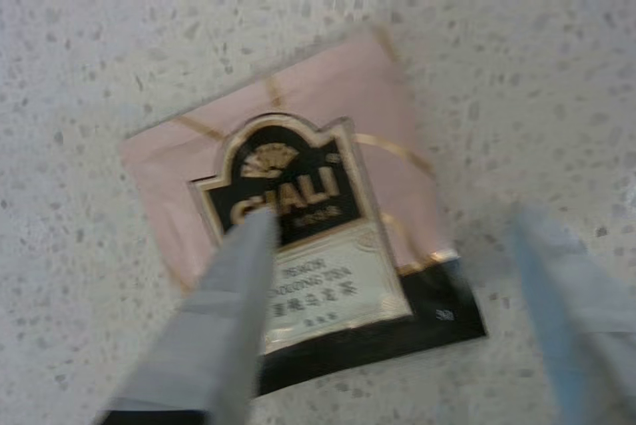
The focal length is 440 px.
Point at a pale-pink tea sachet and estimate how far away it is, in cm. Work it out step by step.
Position in the image: (324, 94)
Edge pixels: (249, 82), (365, 363)
Size in the image = sqrt((365 - 249)**2 + (363 - 82)**2) = 304 px
True size ~ 8.7 cm
Depth = focal length * true size / size in the image = 440 * 8.7 / 304 = 12.6 cm
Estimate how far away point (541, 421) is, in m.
0.13
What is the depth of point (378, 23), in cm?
11.9
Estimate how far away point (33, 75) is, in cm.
13.5
